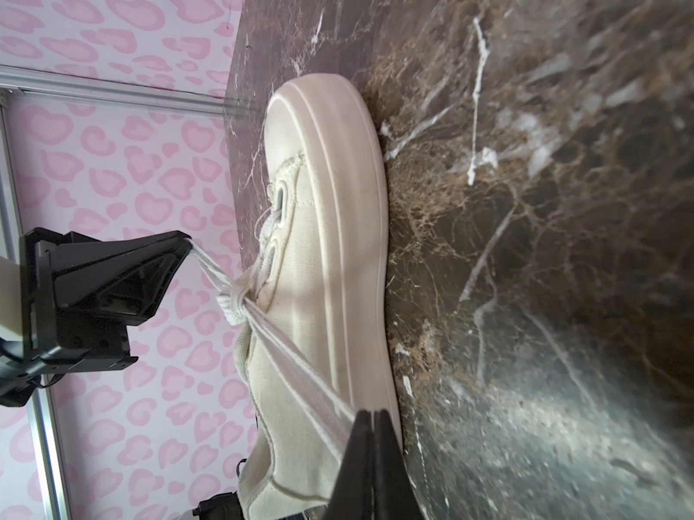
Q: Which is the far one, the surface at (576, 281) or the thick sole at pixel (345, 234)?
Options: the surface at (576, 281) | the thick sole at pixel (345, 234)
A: the thick sole at pixel (345, 234)
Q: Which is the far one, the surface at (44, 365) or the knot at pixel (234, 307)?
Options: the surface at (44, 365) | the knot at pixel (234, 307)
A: the surface at (44, 365)
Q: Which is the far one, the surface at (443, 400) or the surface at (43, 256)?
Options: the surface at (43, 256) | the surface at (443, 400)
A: the surface at (43, 256)
